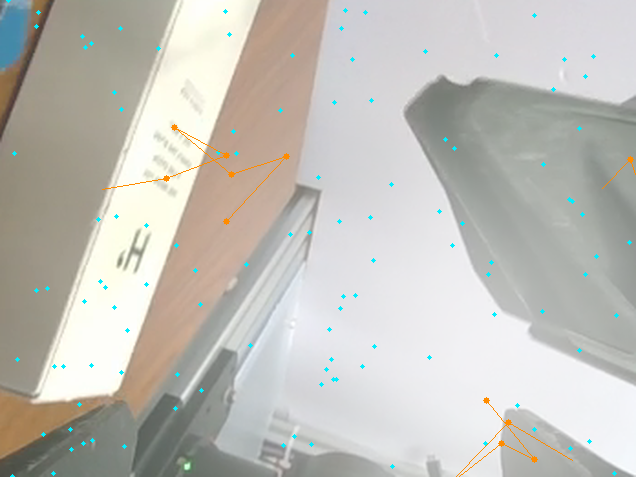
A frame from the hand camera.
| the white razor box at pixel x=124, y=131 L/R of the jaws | Left. |
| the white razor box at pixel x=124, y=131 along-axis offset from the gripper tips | 0.07 meters. |
